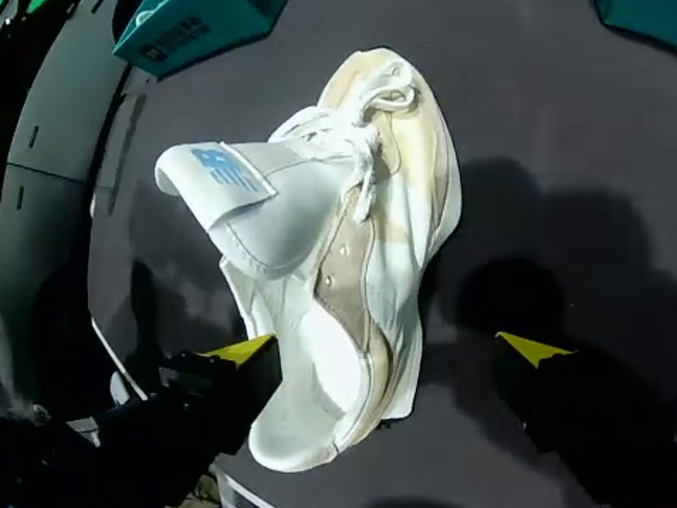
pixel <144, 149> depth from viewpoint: 473 mm.
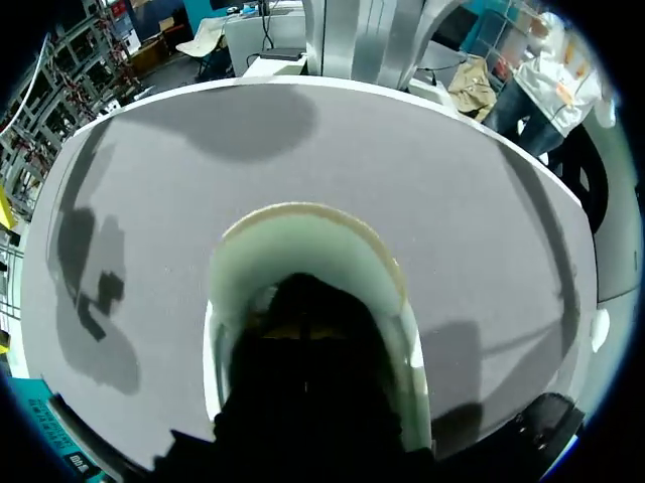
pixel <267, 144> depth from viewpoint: 188 mm.
